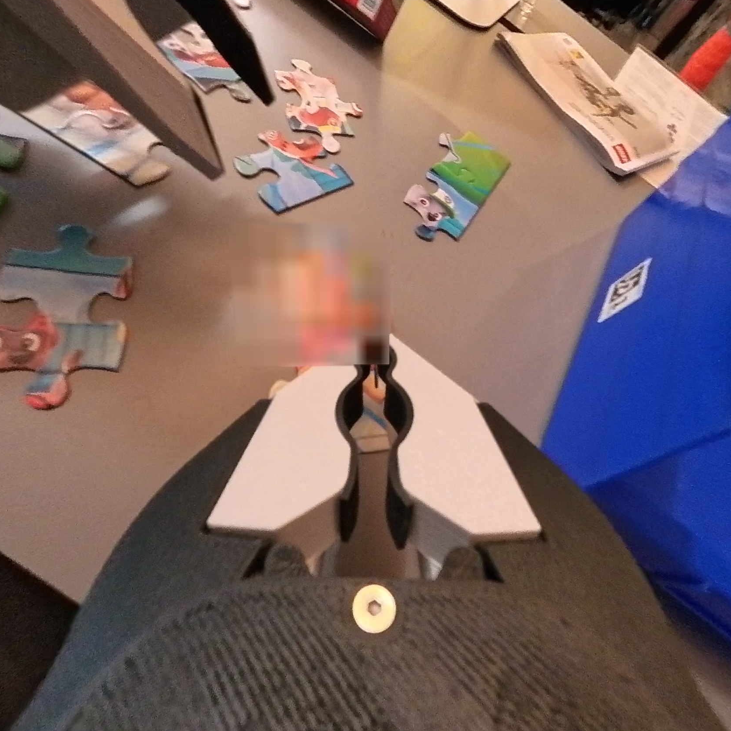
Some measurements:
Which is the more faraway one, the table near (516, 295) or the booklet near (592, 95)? the booklet
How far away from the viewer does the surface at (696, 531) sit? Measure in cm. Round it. 20 cm
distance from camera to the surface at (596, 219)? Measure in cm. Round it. 29 cm
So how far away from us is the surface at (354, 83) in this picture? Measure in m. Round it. 0.27 m
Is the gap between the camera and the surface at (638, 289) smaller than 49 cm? yes
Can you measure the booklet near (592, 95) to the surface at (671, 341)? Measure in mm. 374 mm
